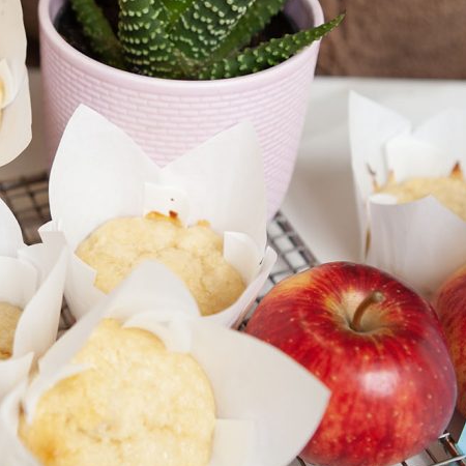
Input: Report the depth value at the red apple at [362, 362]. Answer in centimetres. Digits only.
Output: 52.8
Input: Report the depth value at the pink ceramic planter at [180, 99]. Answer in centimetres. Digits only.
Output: 57.7
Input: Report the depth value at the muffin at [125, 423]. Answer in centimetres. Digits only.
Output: 49.7
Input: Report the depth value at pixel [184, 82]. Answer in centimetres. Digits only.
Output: 57.4
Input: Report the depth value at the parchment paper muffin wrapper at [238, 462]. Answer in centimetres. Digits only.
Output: 50.2
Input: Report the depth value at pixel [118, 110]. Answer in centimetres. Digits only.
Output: 58.4
